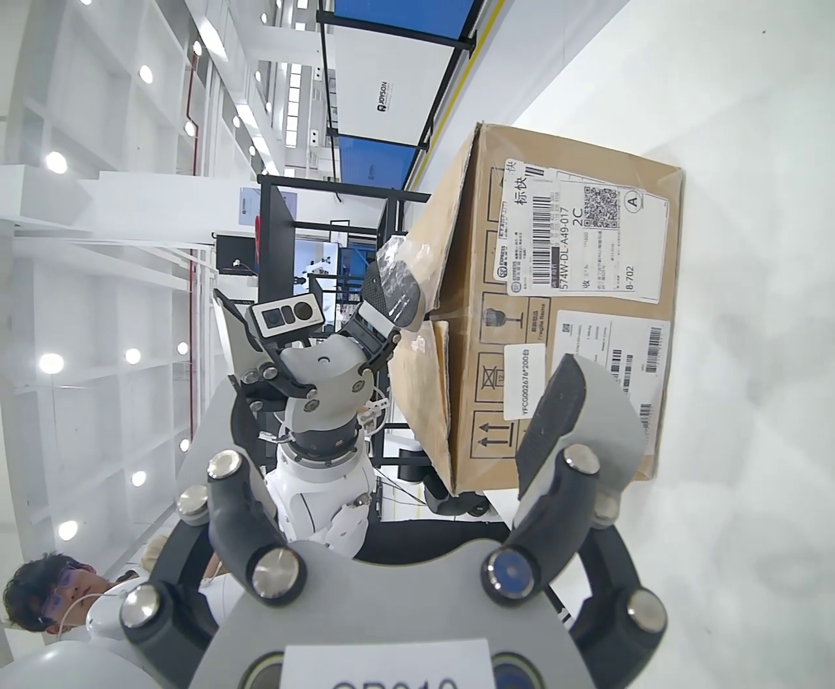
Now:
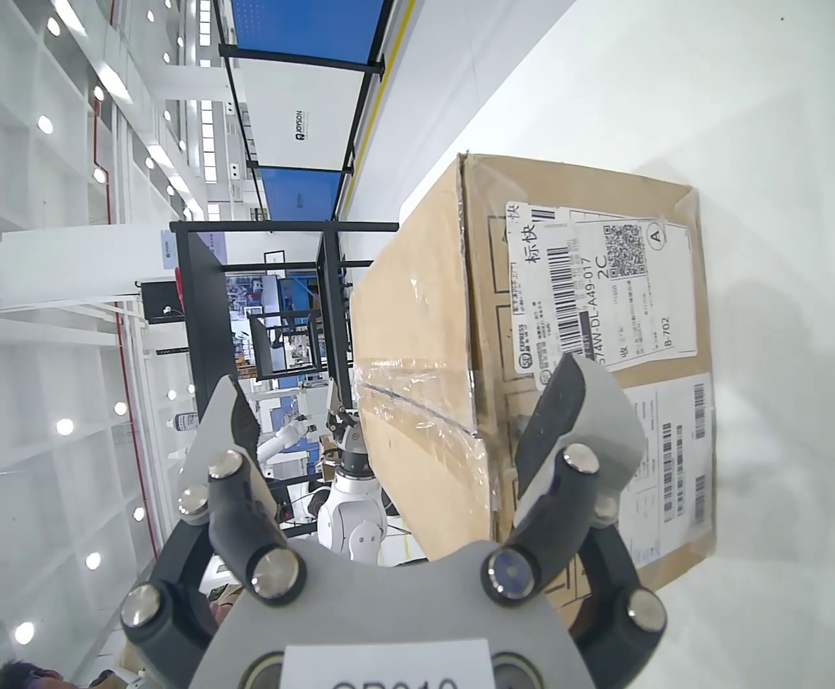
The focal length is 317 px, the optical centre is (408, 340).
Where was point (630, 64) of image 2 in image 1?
[652, 63]
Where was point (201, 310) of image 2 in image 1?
[272, 253]
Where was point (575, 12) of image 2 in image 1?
[619, 15]
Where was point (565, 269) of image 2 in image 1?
[546, 213]
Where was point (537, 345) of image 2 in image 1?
[513, 263]
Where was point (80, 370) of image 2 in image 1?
[156, 303]
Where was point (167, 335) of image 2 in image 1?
[232, 287]
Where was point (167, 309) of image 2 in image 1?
[236, 262]
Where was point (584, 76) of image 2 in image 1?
[618, 71]
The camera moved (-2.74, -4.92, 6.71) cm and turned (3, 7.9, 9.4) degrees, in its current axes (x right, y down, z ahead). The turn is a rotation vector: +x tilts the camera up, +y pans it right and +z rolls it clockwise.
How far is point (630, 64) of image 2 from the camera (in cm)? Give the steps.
In image 1: (652, 63)
Lens distortion: too large to triangulate
Estimated depth: about 19.8 cm
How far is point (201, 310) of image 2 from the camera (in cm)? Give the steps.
In image 1: (272, 253)
Lens distortion: small
Corrected for the turn = (272, 253) rotated by (-3, -7.9, -9.4) degrees = (207, 293)
Shift in y = 293 - 310 = -17 px
Pixels from centre = 293 - 340 = -47 px
Depth = (focal length * move down - pixels from centre * move ahead) / shift = (317 * (-4.92) - (-47) * 6.71) / (-17) = (-1559.64 - (-315.37)) / (-17) = -1244.27 / (-17) = 73.2 cm
